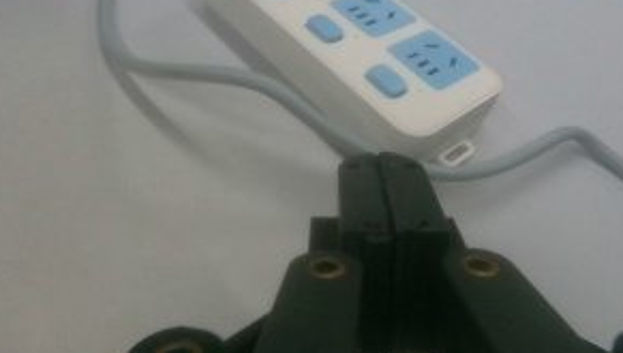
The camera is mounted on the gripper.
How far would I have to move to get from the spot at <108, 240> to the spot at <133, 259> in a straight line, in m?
0.014 metres.
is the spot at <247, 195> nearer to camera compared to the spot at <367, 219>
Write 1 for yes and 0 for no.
0
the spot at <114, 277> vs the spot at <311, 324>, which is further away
The spot at <114, 277>.
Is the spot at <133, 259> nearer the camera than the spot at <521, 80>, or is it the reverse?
The spot at <133, 259>.
